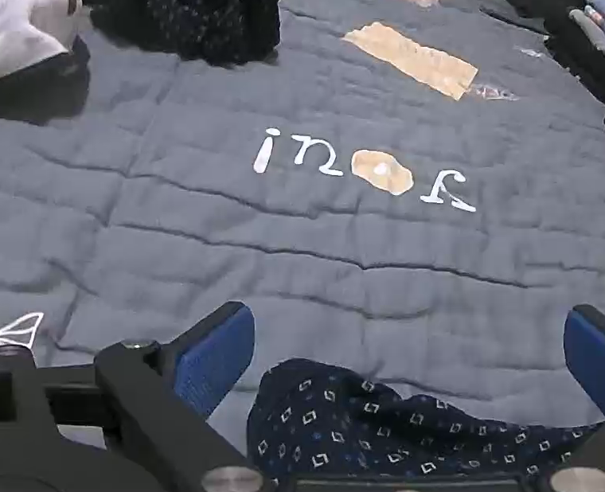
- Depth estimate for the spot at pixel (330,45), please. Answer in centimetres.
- 75.9 centimetres.
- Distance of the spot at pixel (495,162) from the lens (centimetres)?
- 60.0 centimetres.
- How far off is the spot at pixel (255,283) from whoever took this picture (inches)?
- 14.0 inches.
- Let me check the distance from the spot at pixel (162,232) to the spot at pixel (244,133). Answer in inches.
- 6.2 inches.
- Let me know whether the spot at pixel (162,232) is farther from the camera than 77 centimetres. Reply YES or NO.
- NO.
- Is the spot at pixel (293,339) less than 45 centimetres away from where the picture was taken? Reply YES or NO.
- YES.
